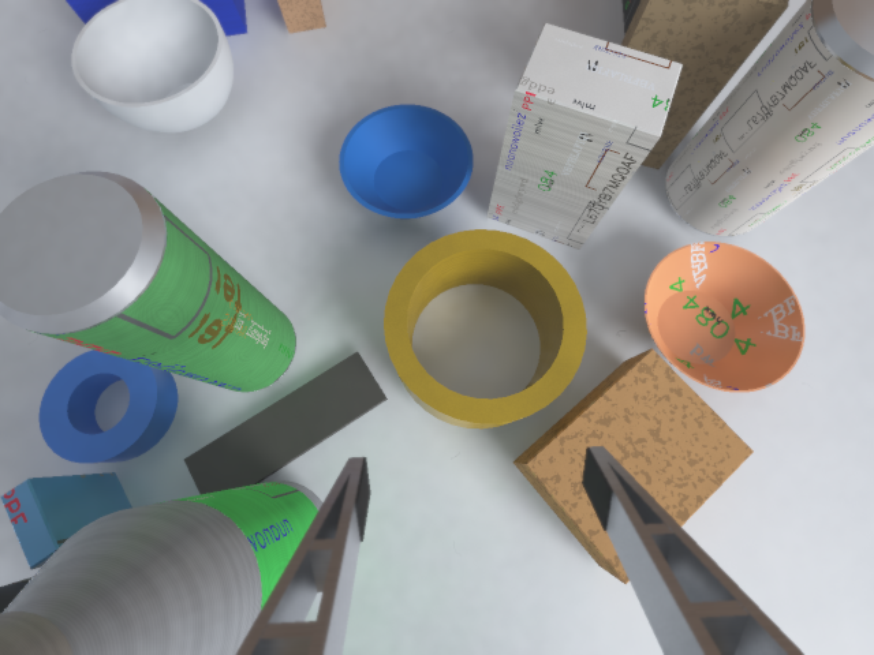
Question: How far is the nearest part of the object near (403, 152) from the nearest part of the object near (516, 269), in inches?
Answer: Around 1 inch

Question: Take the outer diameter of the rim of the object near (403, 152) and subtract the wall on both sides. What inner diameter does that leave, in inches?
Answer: Around 3 inches

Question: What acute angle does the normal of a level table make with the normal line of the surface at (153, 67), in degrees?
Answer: Around 45°

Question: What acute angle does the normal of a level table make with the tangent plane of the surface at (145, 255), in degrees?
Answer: Around 46°

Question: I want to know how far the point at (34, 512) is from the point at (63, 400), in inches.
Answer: Around 3 inches

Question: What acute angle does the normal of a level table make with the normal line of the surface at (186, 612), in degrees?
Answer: Around 62°

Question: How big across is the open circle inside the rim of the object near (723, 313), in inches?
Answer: Around 3 inches

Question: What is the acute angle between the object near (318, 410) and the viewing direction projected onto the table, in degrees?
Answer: Around 56°

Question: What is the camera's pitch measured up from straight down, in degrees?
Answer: Around 16°

